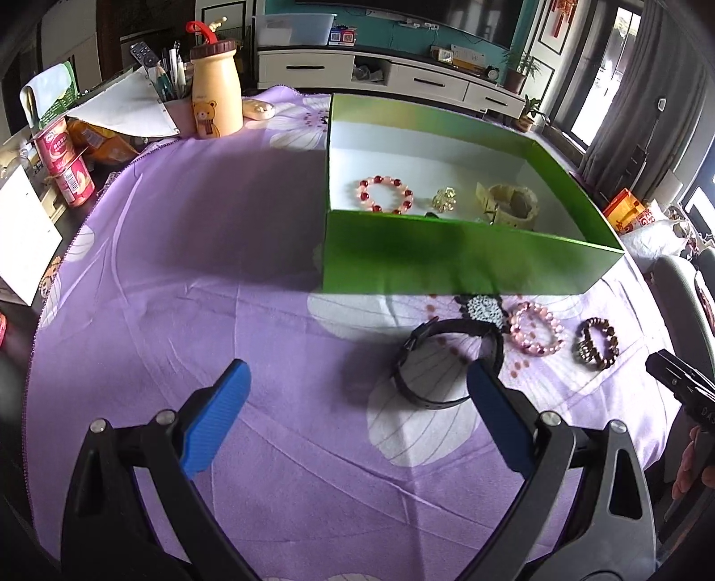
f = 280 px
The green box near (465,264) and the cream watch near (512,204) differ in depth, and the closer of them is the green box.
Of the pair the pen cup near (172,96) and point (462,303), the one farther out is the pen cup near (172,96).
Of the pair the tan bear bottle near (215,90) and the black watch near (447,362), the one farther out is the tan bear bottle.
